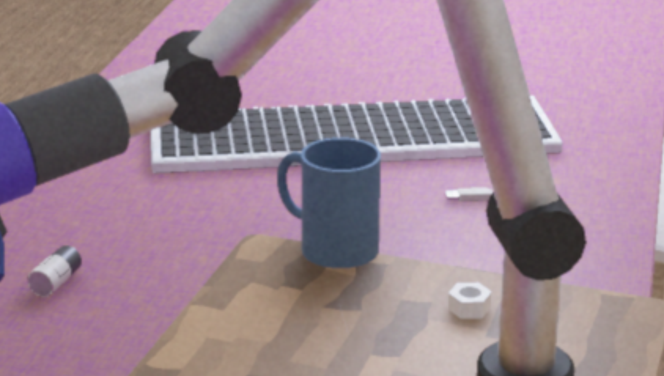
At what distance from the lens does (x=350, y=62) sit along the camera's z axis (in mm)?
1840

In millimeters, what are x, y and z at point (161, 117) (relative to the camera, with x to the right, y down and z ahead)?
(-122, -51, 1083)

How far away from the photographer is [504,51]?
103.1 centimetres

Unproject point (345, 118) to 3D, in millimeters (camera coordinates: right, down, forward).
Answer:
(15, -76, 1643)

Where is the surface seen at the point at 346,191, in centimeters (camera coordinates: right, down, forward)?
(1.3, 0.3, 134.3)

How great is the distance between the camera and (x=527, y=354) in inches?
45.17

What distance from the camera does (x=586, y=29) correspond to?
194.9cm

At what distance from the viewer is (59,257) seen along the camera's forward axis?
1.346m

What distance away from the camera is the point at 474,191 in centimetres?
150.2

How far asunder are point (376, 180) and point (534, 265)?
0.945 ft

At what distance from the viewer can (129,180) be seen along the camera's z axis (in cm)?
154.4

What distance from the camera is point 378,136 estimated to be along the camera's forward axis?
1602 millimetres

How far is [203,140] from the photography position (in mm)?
1590

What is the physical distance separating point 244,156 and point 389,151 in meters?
0.151
